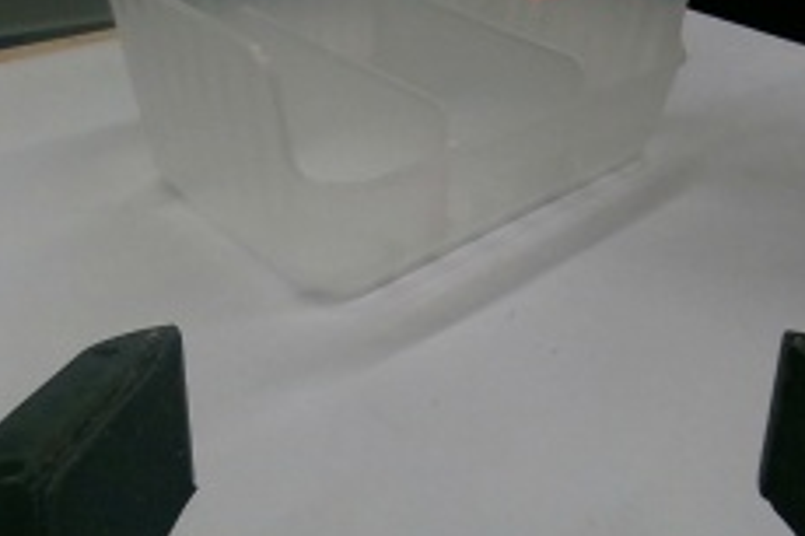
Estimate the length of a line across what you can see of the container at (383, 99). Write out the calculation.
Actual span ≈ 23.4 cm
Edges: (145, 128), (679, 61)
Span in the image = √((679 - 145)² + (128 - 61)²) = 538 px
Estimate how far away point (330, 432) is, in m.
0.226
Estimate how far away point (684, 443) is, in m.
0.233
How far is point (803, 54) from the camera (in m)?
0.526
